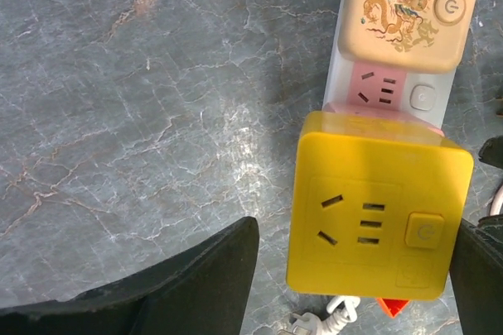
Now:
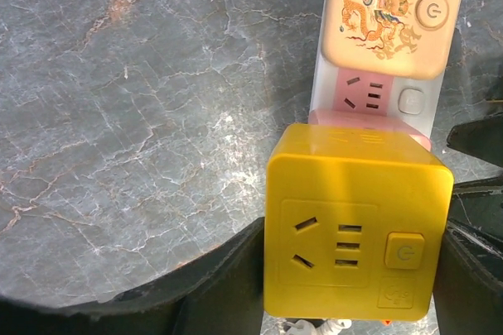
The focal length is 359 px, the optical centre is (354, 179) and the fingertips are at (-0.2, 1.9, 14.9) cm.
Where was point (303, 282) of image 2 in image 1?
[326, 259]
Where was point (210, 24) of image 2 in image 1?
[230, 18]
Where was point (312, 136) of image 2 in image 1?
[335, 121]
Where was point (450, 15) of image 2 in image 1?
[466, 11]
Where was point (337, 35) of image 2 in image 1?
[358, 26]
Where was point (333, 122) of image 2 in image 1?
[348, 112]
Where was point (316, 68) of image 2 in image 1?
[331, 63]
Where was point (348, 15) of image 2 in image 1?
[369, 8]
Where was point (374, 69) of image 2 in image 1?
[391, 60]
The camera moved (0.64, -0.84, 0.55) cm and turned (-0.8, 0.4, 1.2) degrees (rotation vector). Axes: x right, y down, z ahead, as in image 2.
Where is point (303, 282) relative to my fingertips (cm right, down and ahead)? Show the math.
Same point in image 1: (326, 259)
Lens distortion: small
Corrected for the turn = (326, 259) rotated by (0.8, -0.4, -1.2) degrees = (325, 254)
Shift in y = 254 − 282 = -28 px
Pixels from centre = 254 − 179 = 75 px
Depth = (focal length × move down − pixels from centre × move ahead) ÷ shift = (359 × (-0.84) − 75 × 0.55) ÷ (-28) = (-301.56 − 41.25) ÷ (-28) = -342.81 ÷ (-28) = 12.2 cm
Right of the camera = (x − centre x) × depth ÷ focal length = (303 − 354) × 12.2 ÷ 359 = -1.7 cm
Down from the camera = (y − centre y) × depth ÷ focal length = (282 − 179) × 12.2 ÷ 359 = 3.5 cm
From the fingertips = (right, down, depth) − fingertips = (-1.7, 3.5, 12.2) − (-0.2, 1.9, 14.9) = (-1.5, 1.6, -2.7) cm
Is that point where the fingertips would close? maybe
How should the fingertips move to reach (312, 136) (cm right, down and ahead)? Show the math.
Same point in image 1: (335, 121)
Lens distortion: small
Corrected for the turn = (335, 121) rotated by (0.8, -0.4, -1.2) degrees = (331, 116)
Shift in y = 116 − 136 = -20 px
Pixels from centre = 116 − 179 = -63 px
Depth = (focal length × move down − pixels from centre × move ahead) ÷ shift = (359 × (-0.84) − (-63) × 0.55) ÷ (-20) = (-301.56 − (-34.65)) ÷ (-20) = -266.91 ÷ (-20) = 13.3 cm
Right of the camera = (x − centre x) × depth ÷ focal length = (312 − 354) × 13.3 ÷ 359 = -1.6 cm
Down from the camera = (y − centre y) × depth ÷ focal length = (136 − 179) × 13.3 ÷ 359 = -1.6 cm
From the fingertips = (right, down, depth) − fingertips = (-1.6, -1.6, 13.3) − (-0.2, 1.9, 14.9) = (-1.4, -3.5, -1.6) cm
Is that point where the fingertips would close? no
